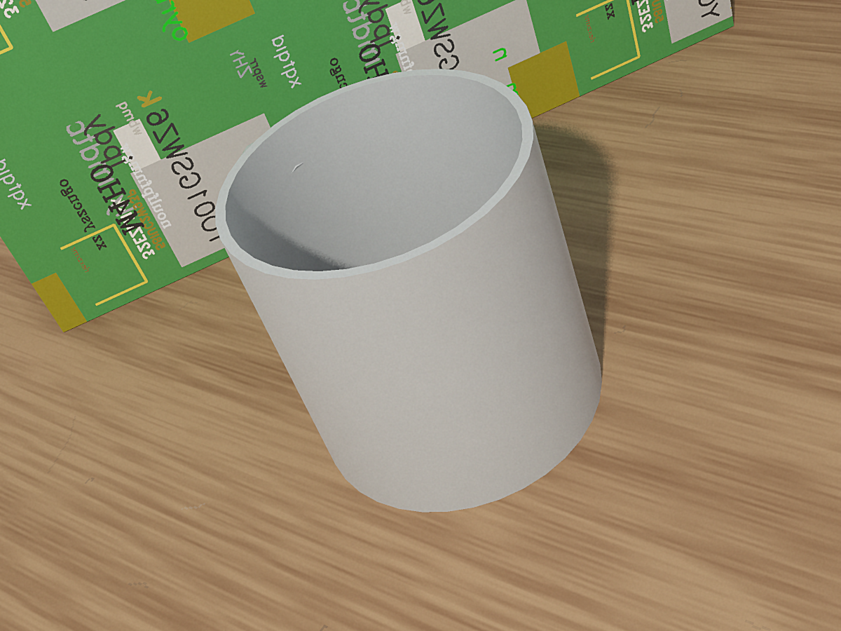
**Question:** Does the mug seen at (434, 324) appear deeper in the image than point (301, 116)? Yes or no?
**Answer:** no

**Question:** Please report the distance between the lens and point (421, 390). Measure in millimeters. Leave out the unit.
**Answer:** 342

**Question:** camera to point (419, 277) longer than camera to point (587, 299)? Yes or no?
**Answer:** no

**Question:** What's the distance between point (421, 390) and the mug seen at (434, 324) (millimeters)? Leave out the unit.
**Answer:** 23

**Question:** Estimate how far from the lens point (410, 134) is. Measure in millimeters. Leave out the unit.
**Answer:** 392

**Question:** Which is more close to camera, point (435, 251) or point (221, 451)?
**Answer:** point (435, 251)

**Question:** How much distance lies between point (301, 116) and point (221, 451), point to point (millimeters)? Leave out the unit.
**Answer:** 118

